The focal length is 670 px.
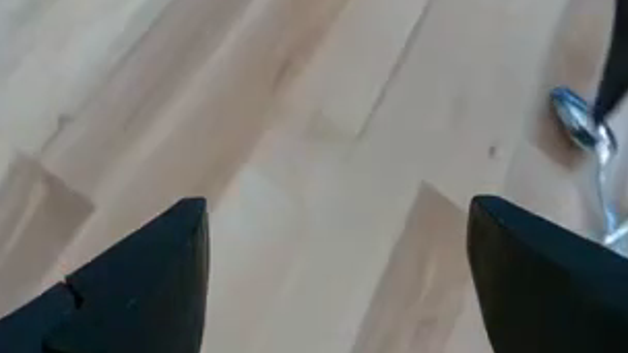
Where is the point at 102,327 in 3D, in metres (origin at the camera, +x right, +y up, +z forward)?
(-0.021, -0.015, 0.065)

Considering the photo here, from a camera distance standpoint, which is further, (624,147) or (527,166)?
(624,147)

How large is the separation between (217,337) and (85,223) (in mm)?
74

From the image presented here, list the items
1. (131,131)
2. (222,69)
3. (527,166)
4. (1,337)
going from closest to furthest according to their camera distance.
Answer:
(1,337) → (131,131) → (222,69) → (527,166)

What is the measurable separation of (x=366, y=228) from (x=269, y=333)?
0.250ft

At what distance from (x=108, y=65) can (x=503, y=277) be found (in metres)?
0.253

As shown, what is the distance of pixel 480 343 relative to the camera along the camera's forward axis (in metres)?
0.352

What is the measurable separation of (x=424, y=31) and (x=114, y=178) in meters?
0.218

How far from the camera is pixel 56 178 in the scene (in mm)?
280

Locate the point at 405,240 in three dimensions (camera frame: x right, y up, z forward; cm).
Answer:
(4.6, -3.2, 35.2)

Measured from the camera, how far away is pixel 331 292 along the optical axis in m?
0.322

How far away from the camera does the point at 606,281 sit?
78 mm

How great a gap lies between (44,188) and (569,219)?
299 millimetres

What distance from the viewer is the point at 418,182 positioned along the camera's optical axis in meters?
0.369

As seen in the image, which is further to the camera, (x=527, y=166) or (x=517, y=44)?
(x=517, y=44)

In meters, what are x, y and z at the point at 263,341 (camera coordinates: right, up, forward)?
(-0.023, -0.071, 0.299)

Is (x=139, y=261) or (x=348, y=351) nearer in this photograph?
(x=139, y=261)

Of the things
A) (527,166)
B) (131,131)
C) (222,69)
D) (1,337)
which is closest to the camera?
(1,337)

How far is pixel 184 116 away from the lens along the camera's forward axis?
0.317 meters

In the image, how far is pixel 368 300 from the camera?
0.330 m

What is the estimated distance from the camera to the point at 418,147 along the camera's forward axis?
1.241 ft

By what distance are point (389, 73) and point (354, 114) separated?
41 mm

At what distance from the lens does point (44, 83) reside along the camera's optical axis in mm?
290
